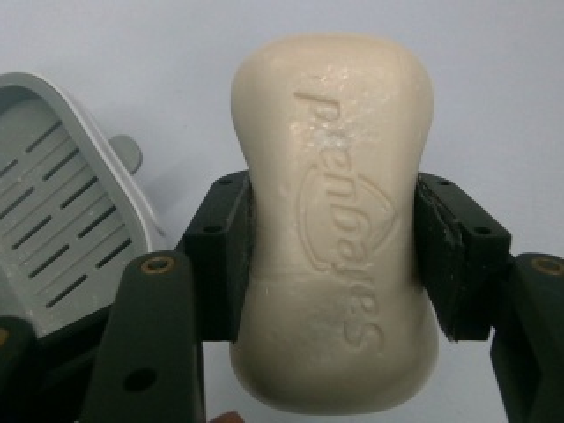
Prompt: I'm trying to figure out if the grey slotted soap dish @ 30,203 or the point at 358,96 is closer to the camera. Which?
Response: The point at 358,96.

Prompt: What's the z-distance of the point at 94,210 from the camera? No need to be exact.
Response: 18 cm.

Prompt: Is the point at 434,22 or the point at 337,249 the nearer one?
Response: The point at 337,249.

Prompt: please estimate depth for the point at 471,37
No need to be exact.
Response: 23 cm.

Prompt: Distance of the point at 371,291 from the lens? No need to be exact.
Response: 8 cm.

Prompt: How much is the distance from the point at 358,96 to the grey slotted soap dish @ 30,203? No need to be exact.
Response: 17 cm.

